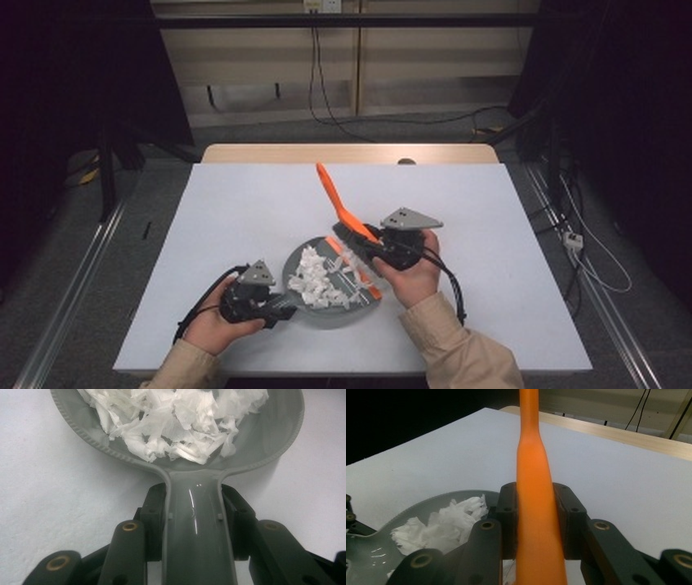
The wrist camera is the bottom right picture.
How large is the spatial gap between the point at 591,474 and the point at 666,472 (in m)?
0.106

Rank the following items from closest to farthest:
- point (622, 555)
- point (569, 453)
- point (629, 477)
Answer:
1. point (622, 555)
2. point (629, 477)
3. point (569, 453)

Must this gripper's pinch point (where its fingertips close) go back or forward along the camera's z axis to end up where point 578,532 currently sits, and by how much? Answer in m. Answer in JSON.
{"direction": "back", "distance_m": 0.035}

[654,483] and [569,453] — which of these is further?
[569,453]

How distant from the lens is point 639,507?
218 millimetres

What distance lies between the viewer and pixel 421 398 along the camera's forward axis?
69.7cm

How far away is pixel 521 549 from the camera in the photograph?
0.261 ft

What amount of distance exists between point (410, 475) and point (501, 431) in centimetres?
20.8

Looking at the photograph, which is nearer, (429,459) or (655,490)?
(655,490)

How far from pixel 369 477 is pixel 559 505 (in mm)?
370

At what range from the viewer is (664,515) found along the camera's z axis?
0.207 metres

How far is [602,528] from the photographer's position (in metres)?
0.067

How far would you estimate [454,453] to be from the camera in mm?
352

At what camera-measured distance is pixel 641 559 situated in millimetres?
51

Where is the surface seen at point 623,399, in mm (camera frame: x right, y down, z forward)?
(699, -575, 1169)

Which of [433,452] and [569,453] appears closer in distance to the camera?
[569,453]

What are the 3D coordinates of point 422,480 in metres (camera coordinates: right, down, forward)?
(-0.162, -0.010, 0.296)

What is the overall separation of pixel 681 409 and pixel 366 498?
150.2cm

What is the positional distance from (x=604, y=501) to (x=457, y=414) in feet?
2.719

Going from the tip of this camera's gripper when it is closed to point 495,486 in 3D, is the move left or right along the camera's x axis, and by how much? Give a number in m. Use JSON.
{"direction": "left", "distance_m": 0.043}

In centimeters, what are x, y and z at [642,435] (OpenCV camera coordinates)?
(26.8, -10.9, 38.0)

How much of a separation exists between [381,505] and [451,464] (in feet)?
0.405

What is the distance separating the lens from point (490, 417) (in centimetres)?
47.8

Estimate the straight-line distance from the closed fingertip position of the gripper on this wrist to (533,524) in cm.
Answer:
2.9

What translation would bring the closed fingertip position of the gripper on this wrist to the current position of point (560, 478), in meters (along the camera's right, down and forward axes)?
(0.054, -0.019, 0.158)

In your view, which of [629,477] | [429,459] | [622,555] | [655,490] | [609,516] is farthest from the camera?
[429,459]

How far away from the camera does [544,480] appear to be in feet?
0.364
